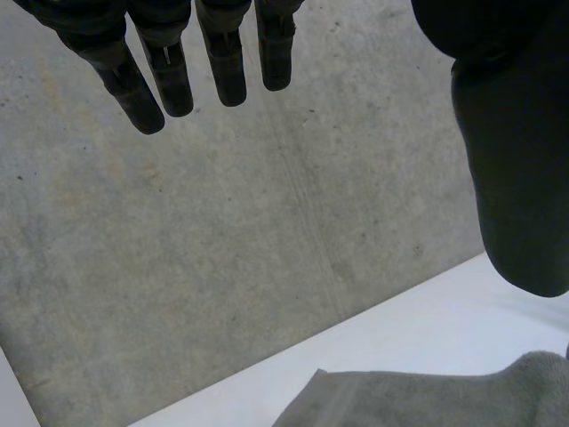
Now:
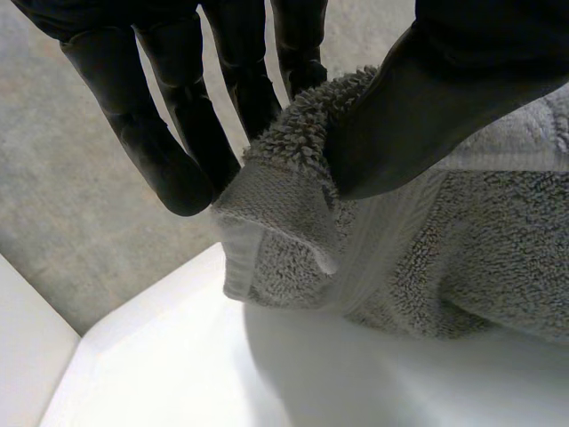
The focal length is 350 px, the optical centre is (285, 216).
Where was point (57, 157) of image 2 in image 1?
[94, 269]
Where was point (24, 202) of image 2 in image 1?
[49, 308]
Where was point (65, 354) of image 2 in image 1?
out of view
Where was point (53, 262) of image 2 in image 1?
[57, 375]
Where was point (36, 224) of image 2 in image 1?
[53, 332]
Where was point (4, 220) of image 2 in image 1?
[23, 324]
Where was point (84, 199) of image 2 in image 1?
[108, 314]
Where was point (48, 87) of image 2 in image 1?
[105, 205]
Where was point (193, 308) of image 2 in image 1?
out of view
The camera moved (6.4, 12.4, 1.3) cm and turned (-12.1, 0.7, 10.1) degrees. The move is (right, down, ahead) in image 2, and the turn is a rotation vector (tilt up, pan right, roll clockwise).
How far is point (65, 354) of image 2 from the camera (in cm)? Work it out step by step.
Same point in image 1: out of view, so can't triangulate
Estimated depth: about 57.9 cm
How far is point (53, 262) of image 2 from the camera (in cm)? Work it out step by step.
Same point in image 1: (57, 375)
Lens distortion: small
Without the rotation = (57, 375) rotated by (12.1, -0.7, -10.1) degrees = (92, 328)
Shift in y = 328 - 262 = 66 px
Pixels from centre = 328 - 216 = 112 px
Depth = (focal length * move down - pixels from centre * move ahead) / shift = (350 * 12.4 - 112 * 1.3) / 66 = (4340 - 145.6) / 66 = 4194.4 / 66 = 63.6 cm
